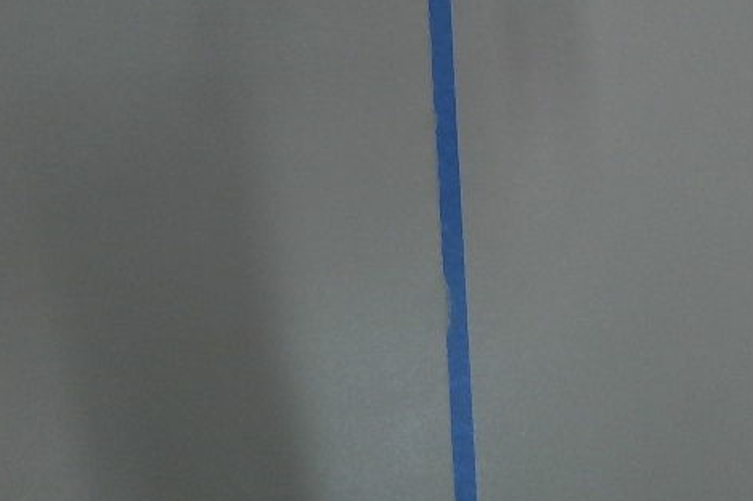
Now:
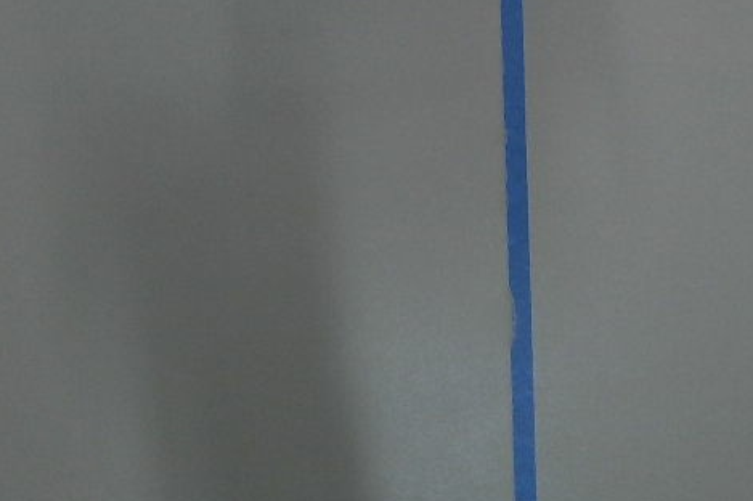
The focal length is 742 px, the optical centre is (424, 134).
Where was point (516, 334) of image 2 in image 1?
[451, 322]
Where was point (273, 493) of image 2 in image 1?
[206, 494]
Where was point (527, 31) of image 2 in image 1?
[455, 12]
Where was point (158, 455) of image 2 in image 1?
[84, 460]
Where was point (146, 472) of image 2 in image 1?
[72, 479]
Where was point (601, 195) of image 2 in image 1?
[533, 177]
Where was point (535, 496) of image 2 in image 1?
[475, 484]
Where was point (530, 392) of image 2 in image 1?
[467, 379]
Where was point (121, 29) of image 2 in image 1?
[28, 18]
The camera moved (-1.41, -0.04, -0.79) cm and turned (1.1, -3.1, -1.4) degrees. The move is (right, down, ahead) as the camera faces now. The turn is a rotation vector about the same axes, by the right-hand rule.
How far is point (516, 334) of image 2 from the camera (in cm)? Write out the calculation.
Same point in image 1: (451, 322)
Lens distortion: small
Corrected for the turn = (451, 322) rotated by (-1.1, 3.1, 1.4) degrees = (487, 339)
Disparity in x = 487 − 516 = -29 px
Pixels from centre = 487 − 424 = 63 px
Depth = (focal length × move right − pixels from centre × move ahead) ÷ disparity = (742 × (-1.41) − 63 × (-0.79)) ÷ (-29) = (-1046.22 − (-49.77)) ÷ (-29) = -996.45 ÷ (-29) = 34.4 cm
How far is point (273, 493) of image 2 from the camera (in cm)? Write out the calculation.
Same point in image 1: (206, 494)
Lens distortion: small
Corrected for the turn = (206, 494) rotated by (-1.1, 3.1, 1.4) degrees = (238, 501)
Disparity in x = 238 − 273 = -35 px
Pixels from centre = 238 − 424 = -186 px
Depth = (focal length × move right − pixels from centre × move ahead) ÷ disparity = (742 × (-1.41) − (-186) × (-0.79)) ÷ (-35) = (-1046.22 − 146.94) ÷ (-35) = -1193.16 ÷ (-35) = 34.1 cm
